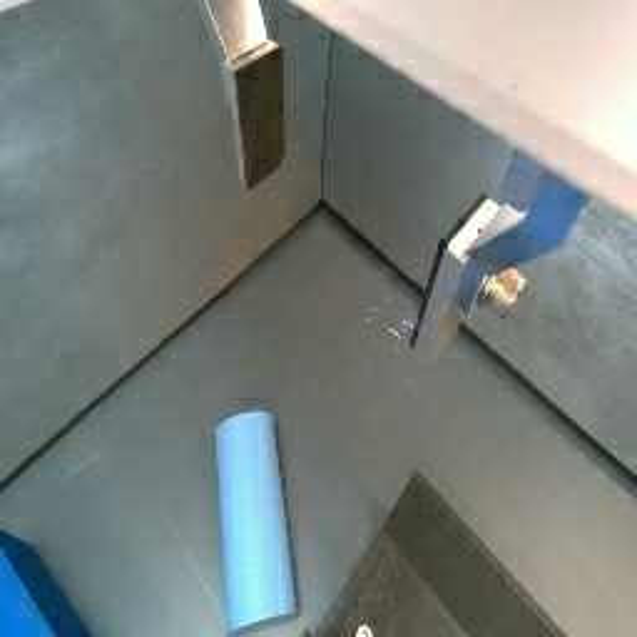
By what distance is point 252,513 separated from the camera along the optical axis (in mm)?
246

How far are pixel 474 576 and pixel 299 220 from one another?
0.904 ft

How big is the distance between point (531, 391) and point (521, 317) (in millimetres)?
47

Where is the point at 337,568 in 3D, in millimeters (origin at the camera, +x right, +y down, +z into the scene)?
(17, 123, 258)

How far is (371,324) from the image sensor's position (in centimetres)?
34.6

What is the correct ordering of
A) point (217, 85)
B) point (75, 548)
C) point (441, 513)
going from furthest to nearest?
point (217, 85)
point (75, 548)
point (441, 513)

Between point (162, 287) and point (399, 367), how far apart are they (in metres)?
0.205

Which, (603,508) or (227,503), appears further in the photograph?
(603,508)

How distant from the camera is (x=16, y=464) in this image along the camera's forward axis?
11.11 inches

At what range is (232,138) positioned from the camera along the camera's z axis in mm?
353

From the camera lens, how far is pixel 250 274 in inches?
14.67

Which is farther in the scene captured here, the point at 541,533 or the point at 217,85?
the point at 217,85

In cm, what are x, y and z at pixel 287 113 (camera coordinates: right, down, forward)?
(-2.3, -15.3, 38.0)

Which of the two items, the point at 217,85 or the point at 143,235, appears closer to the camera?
the point at 143,235

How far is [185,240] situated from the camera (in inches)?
13.24

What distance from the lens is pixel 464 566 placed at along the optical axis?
23.4 centimetres

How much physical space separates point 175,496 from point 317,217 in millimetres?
241

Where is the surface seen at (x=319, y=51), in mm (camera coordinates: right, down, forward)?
(9, -207, 396)

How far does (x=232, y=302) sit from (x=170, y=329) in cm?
5.8

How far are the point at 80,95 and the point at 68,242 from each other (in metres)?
0.084

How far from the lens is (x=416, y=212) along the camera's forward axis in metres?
0.354

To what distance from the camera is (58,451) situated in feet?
0.968

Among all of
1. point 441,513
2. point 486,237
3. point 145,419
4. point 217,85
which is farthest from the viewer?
point 217,85
